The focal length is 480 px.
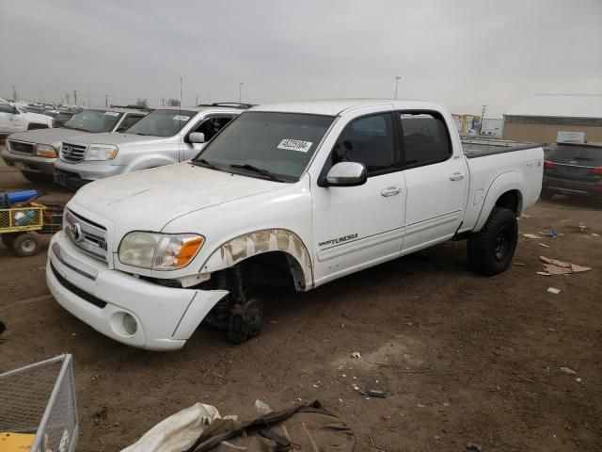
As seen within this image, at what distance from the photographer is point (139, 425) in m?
2.66

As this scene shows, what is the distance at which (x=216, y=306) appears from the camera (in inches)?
135

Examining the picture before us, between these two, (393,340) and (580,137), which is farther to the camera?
(580,137)

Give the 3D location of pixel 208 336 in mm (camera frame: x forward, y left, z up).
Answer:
(3662, 706, -843)

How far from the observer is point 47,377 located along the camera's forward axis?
9.71 feet

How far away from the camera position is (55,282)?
346cm

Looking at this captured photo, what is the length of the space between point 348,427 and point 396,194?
6.85 ft

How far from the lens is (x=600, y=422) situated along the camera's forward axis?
2.91 metres

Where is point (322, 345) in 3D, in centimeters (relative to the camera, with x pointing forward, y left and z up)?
(369, -16, -91)

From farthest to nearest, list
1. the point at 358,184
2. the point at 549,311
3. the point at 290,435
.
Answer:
the point at 549,311, the point at 358,184, the point at 290,435

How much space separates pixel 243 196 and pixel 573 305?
3559 mm

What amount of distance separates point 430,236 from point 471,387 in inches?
67.6

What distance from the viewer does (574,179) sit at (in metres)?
10.8

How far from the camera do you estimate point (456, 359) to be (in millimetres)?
3570

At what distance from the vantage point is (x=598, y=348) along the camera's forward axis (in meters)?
3.86

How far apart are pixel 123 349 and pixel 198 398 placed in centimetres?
80

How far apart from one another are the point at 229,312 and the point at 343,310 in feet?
4.05

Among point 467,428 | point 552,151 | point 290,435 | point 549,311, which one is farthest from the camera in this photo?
point 552,151

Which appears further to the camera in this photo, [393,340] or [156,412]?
[393,340]

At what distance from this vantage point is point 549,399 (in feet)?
10.2

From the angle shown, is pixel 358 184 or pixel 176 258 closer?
pixel 176 258

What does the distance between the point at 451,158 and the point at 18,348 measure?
401 cm

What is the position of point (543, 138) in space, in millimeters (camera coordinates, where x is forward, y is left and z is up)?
(35406, -17851, 6413)
